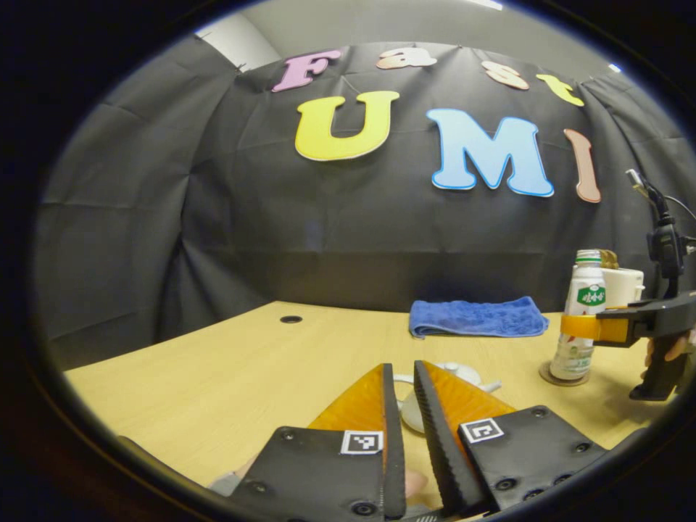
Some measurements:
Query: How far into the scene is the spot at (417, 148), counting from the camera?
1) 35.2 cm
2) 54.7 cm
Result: 2
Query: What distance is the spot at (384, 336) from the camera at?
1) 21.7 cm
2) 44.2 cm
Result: 2
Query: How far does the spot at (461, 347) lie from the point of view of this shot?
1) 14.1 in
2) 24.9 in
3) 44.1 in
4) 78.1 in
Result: 1
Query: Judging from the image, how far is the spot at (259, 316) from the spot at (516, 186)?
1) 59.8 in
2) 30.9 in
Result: 2
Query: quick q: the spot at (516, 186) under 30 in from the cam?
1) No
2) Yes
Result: 2
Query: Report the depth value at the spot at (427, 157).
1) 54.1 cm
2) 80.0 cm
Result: 1
